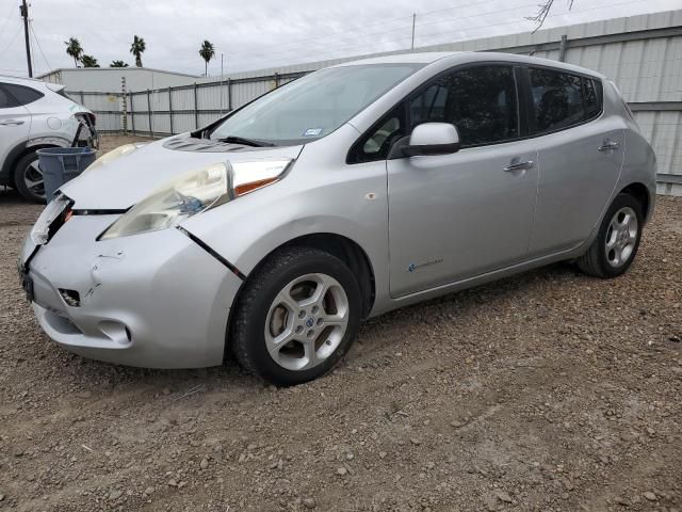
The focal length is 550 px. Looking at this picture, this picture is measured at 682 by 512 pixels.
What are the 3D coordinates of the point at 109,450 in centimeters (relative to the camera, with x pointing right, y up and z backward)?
(-93, -78, -220)

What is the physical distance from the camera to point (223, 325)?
91.8 inches

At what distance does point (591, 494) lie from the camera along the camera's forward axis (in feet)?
6.54

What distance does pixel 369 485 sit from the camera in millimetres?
2021

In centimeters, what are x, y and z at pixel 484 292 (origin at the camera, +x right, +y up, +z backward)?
(104, -27, -396)

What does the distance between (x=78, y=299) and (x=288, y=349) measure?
969mm

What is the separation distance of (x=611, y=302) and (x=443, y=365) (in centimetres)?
164

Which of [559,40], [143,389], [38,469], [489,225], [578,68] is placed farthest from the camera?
[559,40]

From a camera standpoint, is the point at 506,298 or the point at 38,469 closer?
the point at 38,469

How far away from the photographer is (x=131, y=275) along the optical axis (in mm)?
2189

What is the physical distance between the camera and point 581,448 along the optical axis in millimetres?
2240

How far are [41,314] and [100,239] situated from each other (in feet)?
1.99

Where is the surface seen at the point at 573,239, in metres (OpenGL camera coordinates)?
(1.63, 0.12, -3.82)

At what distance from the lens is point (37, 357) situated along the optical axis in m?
2.92

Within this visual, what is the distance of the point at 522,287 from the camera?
410 centimetres

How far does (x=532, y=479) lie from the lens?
6.75 feet

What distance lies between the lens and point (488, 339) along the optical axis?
3.23 m

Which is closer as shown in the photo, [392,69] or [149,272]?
[149,272]

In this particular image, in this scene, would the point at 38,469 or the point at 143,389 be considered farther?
the point at 143,389

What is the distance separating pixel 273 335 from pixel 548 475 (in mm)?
1271

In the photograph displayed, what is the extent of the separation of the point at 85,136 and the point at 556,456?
7319 millimetres

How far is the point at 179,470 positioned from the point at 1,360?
57.2 inches

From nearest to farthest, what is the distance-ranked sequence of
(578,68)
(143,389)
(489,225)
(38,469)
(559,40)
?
1. (38,469)
2. (143,389)
3. (489,225)
4. (578,68)
5. (559,40)
